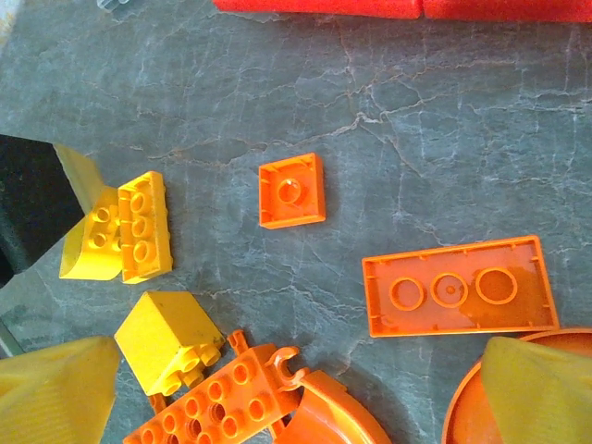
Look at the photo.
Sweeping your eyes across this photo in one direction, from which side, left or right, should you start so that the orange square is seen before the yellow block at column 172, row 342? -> right
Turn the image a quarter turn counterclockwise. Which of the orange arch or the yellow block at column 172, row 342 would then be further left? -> the yellow block
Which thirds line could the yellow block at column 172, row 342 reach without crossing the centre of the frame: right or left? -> left
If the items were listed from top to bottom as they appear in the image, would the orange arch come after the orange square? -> yes
